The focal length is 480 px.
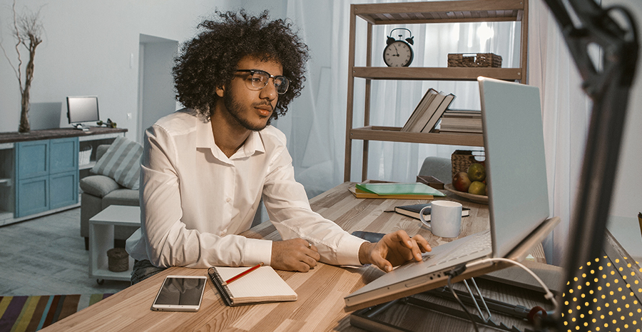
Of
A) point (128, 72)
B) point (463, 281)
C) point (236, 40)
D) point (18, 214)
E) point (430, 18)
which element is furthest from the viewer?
point (128, 72)

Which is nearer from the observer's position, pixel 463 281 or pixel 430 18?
pixel 463 281

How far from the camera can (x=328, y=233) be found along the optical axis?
4.11 ft

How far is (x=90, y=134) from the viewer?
4.71 metres

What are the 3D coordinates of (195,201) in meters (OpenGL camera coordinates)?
(-0.37, -0.11, -1.41)

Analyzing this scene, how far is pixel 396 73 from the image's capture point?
2.54 meters

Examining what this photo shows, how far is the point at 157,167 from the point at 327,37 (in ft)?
16.0

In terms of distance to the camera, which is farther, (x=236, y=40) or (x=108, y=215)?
(x=108, y=215)

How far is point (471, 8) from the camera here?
2.37m

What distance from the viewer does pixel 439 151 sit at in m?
5.28

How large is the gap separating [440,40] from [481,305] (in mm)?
4698

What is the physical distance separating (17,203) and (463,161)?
373 centimetres

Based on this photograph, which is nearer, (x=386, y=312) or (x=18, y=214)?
(x=386, y=312)

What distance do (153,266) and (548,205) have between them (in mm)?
1061

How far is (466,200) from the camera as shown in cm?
204

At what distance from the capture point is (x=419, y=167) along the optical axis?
549 centimetres

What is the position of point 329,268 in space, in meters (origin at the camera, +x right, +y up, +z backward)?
(0.02, -0.25, -1.17)

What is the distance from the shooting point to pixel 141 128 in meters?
6.69

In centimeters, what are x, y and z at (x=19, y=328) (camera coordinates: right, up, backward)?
(-138, -74, -218)

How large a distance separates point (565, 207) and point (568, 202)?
30 millimetres

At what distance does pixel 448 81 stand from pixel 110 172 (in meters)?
3.47

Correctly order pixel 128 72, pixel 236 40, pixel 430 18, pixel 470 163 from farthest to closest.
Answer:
pixel 128 72 → pixel 430 18 → pixel 470 163 → pixel 236 40

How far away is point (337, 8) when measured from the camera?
18.8 feet
